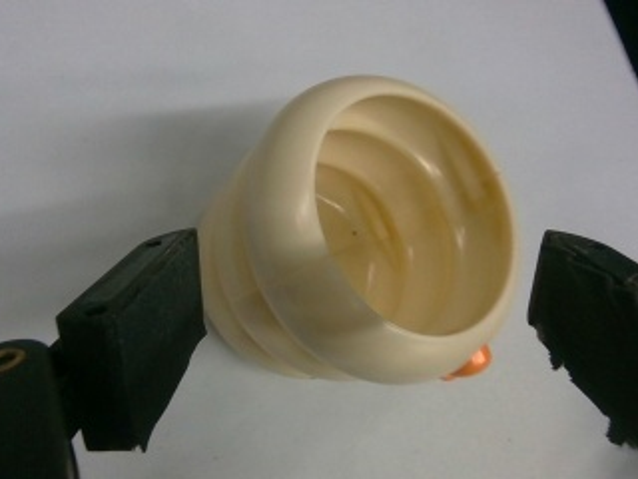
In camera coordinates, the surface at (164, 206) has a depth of 198 millimeters.
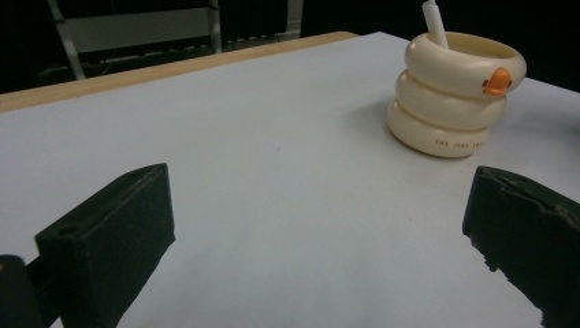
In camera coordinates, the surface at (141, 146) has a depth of 277 millimeters.
